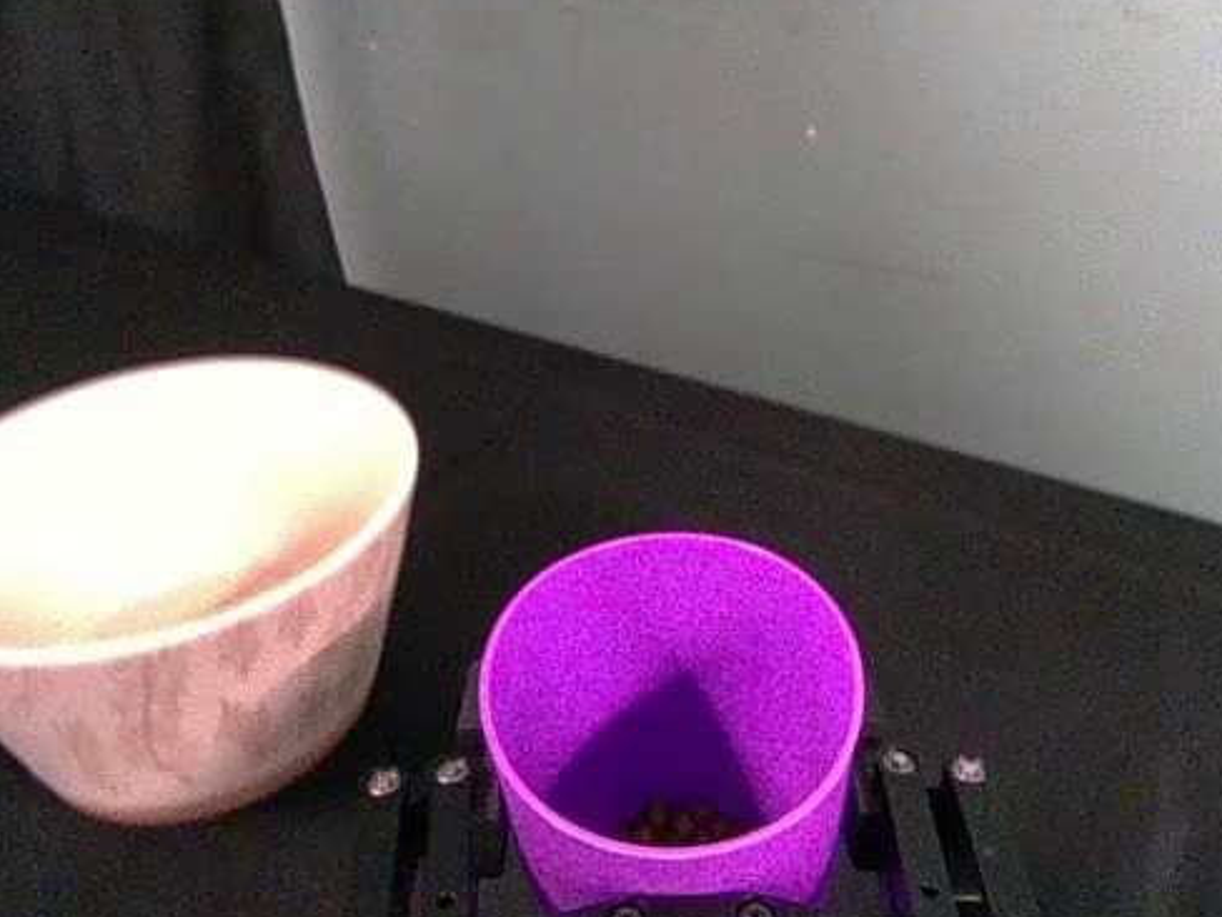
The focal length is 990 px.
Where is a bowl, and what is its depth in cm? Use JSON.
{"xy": [176, 682], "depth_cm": 21.3}
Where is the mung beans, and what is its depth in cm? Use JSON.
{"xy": [674, 823], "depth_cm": 16.5}
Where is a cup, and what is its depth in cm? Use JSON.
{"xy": [674, 692], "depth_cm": 16.3}
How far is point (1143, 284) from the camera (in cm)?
62.3
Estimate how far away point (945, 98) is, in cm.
64.1
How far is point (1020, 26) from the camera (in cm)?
60.2
